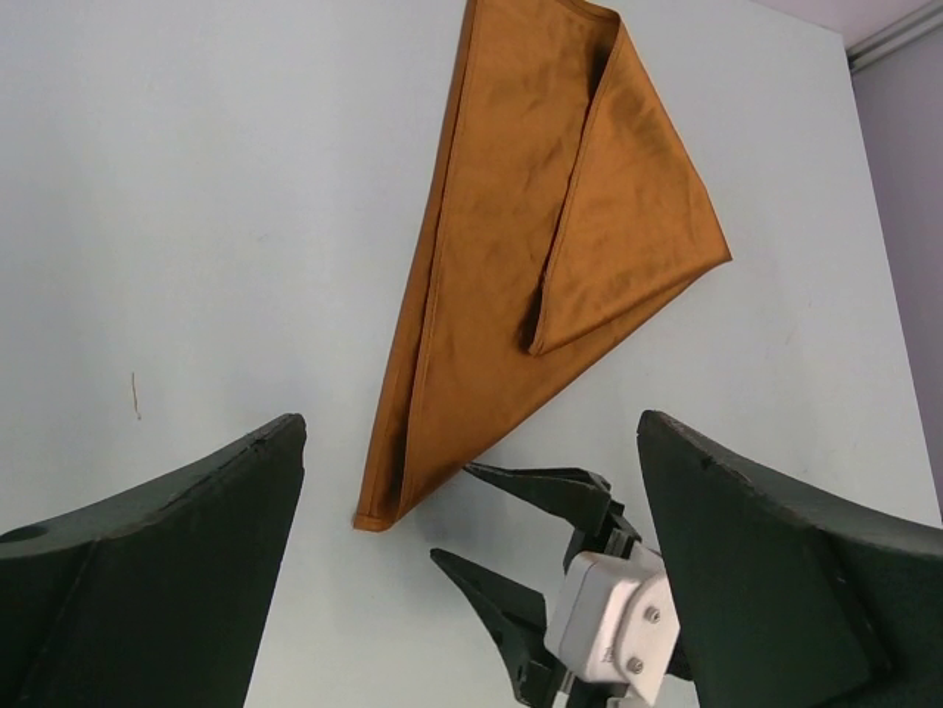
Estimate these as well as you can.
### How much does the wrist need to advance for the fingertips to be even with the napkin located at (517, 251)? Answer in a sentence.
Along the tool axis, the napkin located at (517, 251) sits beyond the tool tip by 26.3 centimeters.

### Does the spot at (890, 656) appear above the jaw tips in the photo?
No.

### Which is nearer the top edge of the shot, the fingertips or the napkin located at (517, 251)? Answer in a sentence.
The napkin located at (517, 251) is closer to the top edge than the fingertips.

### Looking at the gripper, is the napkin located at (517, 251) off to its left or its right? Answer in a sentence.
With the gripper as reference, the napkin located at (517, 251) sits to the right.

